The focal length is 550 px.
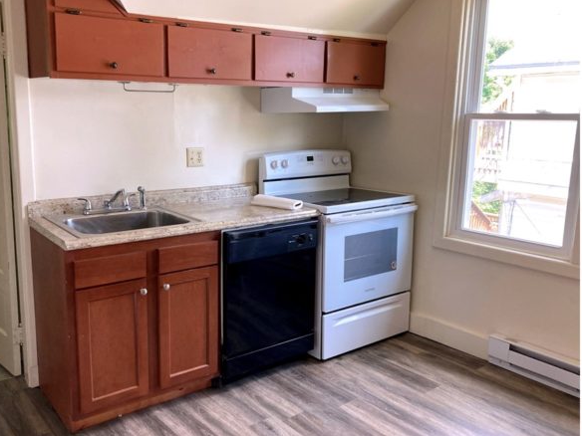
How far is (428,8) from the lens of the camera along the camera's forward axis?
3.32 metres

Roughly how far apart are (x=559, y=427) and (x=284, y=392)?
1.28 metres

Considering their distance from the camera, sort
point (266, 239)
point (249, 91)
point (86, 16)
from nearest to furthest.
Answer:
point (86, 16) < point (266, 239) < point (249, 91)

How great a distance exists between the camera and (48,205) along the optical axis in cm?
267

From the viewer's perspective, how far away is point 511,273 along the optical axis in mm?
3145

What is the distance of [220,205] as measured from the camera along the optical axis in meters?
3.19

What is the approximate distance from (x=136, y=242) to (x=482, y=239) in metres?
2.01

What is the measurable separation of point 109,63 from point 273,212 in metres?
1.13

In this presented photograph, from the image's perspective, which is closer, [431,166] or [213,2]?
[213,2]

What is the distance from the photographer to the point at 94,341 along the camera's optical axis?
2.32 metres

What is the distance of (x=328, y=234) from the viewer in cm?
308

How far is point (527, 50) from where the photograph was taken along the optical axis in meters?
3.01

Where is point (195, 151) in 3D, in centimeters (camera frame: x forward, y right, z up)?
(319, -56, 39)

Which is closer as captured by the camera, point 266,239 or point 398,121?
point 266,239

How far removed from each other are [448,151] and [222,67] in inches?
56.0

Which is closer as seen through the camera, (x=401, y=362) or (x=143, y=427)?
(x=143, y=427)

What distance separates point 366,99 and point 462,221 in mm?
972

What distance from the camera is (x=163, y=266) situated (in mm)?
2476

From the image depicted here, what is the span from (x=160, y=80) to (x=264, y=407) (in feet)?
5.51

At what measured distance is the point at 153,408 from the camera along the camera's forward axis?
2609 mm

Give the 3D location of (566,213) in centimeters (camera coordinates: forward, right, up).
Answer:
(289, 140, 2)

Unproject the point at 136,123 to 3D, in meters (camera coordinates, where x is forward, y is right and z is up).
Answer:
(2.92, -0.84, 0.51)

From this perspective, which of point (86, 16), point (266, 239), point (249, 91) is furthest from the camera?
point (249, 91)
